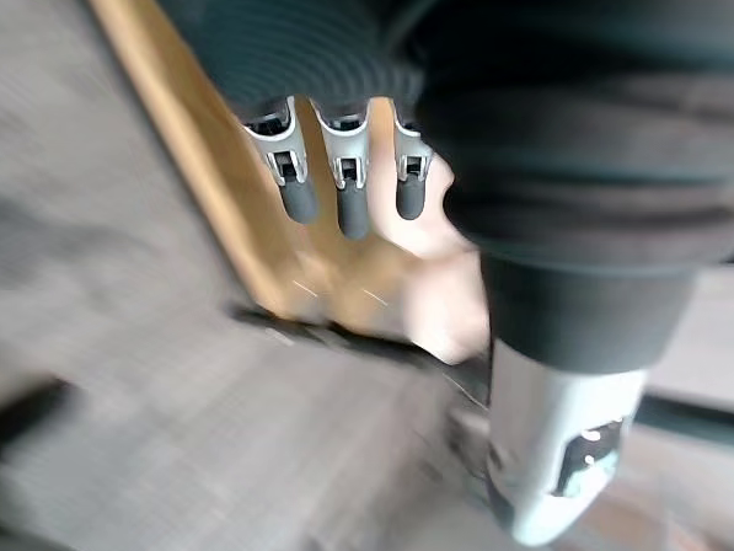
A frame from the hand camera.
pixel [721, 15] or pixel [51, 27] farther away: Pixel [51, 27]
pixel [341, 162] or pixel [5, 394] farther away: Pixel [5, 394]
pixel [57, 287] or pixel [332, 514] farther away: Pixel [332, 514]
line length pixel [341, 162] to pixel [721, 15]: 3.7 inches
